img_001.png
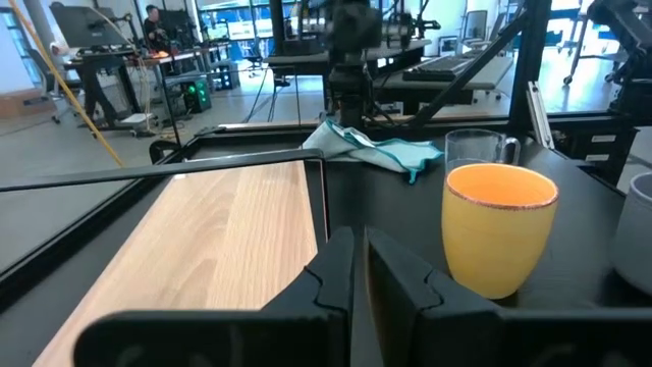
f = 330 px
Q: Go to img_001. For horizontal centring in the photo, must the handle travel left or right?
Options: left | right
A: left
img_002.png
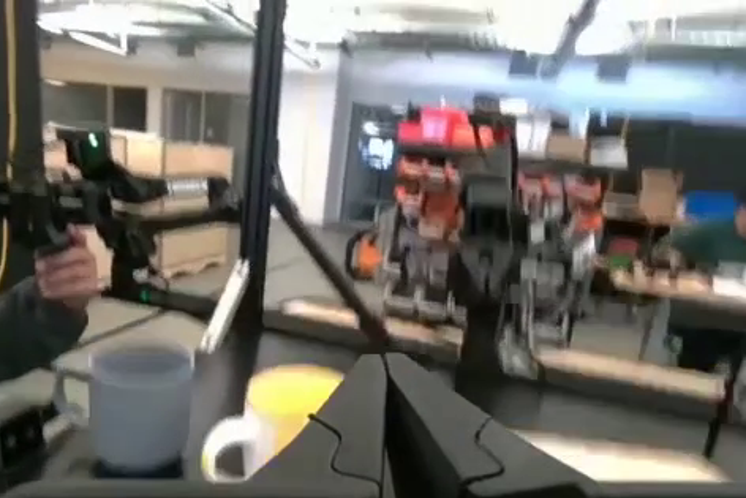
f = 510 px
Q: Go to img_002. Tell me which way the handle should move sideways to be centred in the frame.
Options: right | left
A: right
